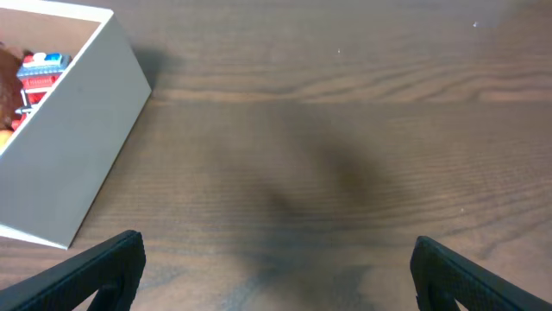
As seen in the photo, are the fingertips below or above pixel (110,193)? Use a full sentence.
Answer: The fingertips appear below pixel (110,193) in the photo.
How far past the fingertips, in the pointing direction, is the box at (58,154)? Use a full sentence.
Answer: In the pointing direction, the distance still to close between the jaws and the box is 5 in.
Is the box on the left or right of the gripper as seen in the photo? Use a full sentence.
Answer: To center on the box, the arm must translate left.
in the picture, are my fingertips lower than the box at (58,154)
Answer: Yes.
